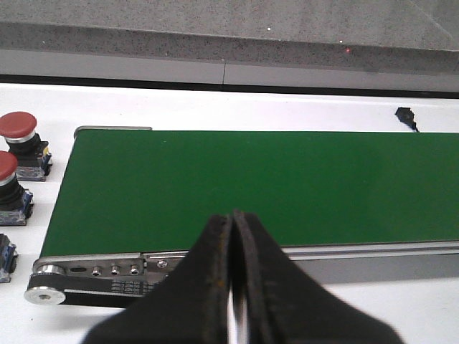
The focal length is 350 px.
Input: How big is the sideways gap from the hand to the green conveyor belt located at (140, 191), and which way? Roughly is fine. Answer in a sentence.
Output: Laterally, the green conveyor belt located at (140, 191) lies away from the gripper tips by 0.08 meters left.
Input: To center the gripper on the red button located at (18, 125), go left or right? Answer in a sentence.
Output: Measured against the claw, the red button located at (18, 125) lies left.
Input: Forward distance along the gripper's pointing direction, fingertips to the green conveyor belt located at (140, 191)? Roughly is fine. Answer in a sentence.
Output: The approach depth from the fingertips to the green conveyor belt located at (140, 191) is about 0.20 meters.
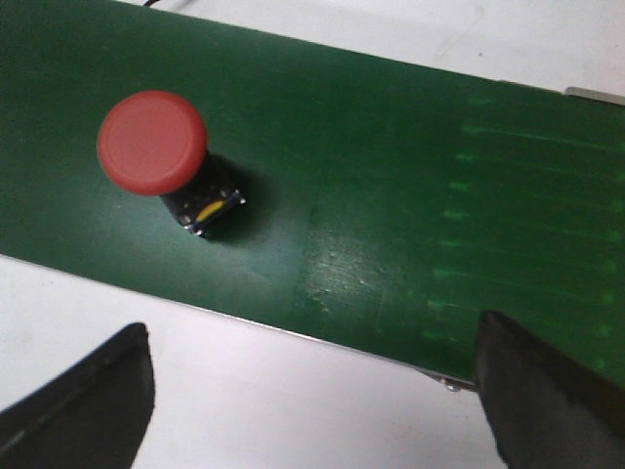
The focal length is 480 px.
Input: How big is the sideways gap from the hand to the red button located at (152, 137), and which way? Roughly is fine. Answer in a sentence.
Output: Laterally, the red button located at (152, 137) lies away from the gripper tips by 0.06 meters left.
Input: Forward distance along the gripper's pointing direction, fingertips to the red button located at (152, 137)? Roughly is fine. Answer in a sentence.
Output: The approach depth from the fingertips to the red button located at (152, 137) is about 0.07 meters.
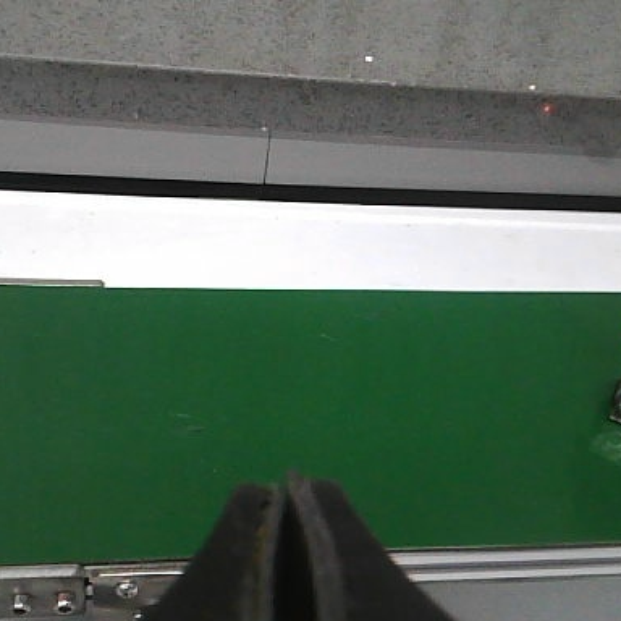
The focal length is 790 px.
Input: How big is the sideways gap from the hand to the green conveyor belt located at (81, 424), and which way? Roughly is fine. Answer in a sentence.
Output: Laterally, the green conveyor belt located at (81, 424) lies away from the gripper tips by 0.08 meters left.
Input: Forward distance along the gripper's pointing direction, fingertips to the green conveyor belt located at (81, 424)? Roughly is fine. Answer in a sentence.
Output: The approach depth from the fingertips to the green conveyor belt located at (81, 424) is about 0.20 meters.
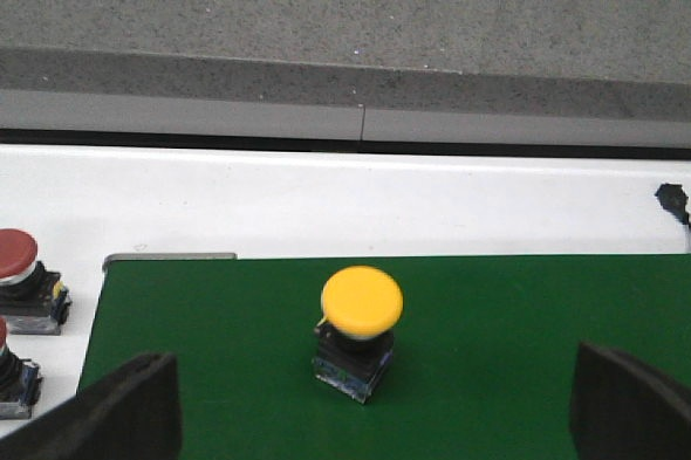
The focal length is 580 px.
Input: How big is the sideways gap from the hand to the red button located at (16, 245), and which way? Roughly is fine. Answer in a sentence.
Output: Laterally, the red button located at (16, 245) lies away from the gripper tips by 0.21 meters left.
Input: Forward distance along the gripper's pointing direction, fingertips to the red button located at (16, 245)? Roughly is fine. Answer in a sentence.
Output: The approach depth from the fingertips to the red button located at (16, 245) is about 0.23 meters.
